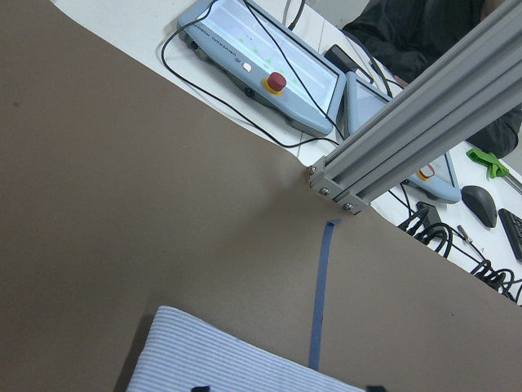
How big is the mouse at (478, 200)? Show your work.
Real size ~ 9.9 cm
Endpoints: (465, 186), (496, 219)
Apparent size = sqrt((496 - 465)**2 + (219 - 186)**2) = 45 px
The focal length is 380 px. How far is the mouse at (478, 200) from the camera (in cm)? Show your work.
Depth = focal length * real size / apparent size = 380 * 9.9 / 45 = 83.6 cm
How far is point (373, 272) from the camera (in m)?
0.385
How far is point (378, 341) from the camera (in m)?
0.338
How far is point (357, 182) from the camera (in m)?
0.379
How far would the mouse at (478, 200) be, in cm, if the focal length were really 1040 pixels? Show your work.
Depth = focal length * real size / apparent size = 1040 * 9.9 / 45 = 228.8 cm
